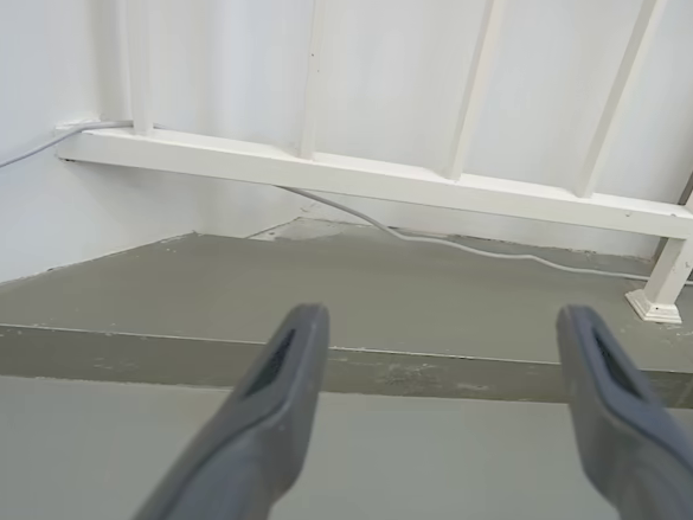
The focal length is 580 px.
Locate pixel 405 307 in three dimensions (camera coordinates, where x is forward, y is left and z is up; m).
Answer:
(0.819, -0.085, -0.068)

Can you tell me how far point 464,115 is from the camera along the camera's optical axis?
72.2 centimetres

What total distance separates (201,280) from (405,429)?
34.1 cm

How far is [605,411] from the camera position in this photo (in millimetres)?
77

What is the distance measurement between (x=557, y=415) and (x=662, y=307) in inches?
11.04

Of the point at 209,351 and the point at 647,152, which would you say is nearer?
the point at 209,351

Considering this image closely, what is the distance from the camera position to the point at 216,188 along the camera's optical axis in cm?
91.0

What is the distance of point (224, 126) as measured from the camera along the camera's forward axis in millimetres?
870

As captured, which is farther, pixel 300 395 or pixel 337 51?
pixel 337 51

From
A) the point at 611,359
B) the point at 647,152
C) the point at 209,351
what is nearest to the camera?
the point at 611,359

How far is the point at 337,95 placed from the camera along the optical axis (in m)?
0.946

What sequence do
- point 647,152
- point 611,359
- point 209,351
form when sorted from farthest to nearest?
point 647,152
point 209,351
point 611,359

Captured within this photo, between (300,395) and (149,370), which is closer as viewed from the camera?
(300,395)

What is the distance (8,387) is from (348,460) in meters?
0.404

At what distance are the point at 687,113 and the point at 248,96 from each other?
73.9cm

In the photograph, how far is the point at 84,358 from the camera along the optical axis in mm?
716

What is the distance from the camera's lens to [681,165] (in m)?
1.007

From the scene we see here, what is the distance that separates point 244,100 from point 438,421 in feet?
1.747

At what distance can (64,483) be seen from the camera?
0.614 m

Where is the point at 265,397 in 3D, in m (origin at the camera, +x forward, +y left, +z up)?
(0.091, 0.012, -0.021)

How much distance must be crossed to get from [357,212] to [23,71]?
0.484 metres

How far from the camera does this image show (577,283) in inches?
37.08

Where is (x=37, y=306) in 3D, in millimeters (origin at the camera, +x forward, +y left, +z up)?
(727, 362, -56)
